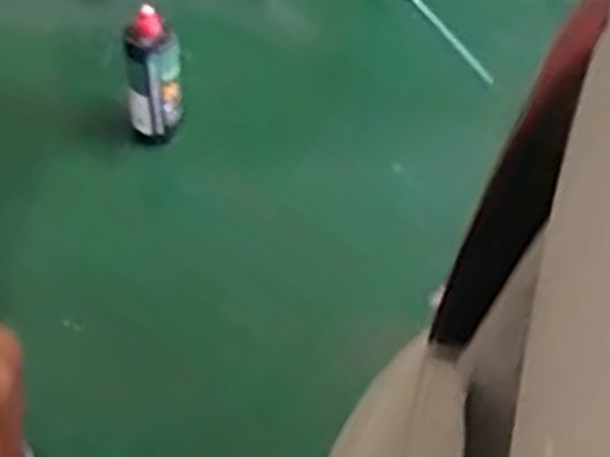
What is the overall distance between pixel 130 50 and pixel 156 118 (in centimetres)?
13.0

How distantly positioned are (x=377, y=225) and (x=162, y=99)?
0.402 m

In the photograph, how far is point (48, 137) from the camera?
1.827 metres

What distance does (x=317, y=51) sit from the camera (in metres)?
1.780

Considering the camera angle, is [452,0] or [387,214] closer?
[387,214]

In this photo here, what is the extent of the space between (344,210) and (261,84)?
1.021ft

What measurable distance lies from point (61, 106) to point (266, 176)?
421 mm

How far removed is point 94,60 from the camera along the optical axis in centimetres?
179.9

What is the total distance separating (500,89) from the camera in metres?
1.706

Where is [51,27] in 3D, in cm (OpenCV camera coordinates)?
(-47.3, -37.6, 182.3)

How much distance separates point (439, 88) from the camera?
5.678ft

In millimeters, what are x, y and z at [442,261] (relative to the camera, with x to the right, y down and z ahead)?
(210, 50, 1532)

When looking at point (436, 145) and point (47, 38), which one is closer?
point (436, 145)

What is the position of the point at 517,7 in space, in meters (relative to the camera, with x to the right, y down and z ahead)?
(0.377, -0.394, 1.816)

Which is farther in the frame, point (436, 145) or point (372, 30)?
point (372, 30)

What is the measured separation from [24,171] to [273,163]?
0.475 metres

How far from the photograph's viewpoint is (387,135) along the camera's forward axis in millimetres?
1660

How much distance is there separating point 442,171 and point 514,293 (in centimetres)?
118.9

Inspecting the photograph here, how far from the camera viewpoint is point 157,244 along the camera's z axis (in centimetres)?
175.7

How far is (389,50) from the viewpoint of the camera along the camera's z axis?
1.787 m

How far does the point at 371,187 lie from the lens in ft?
5.358
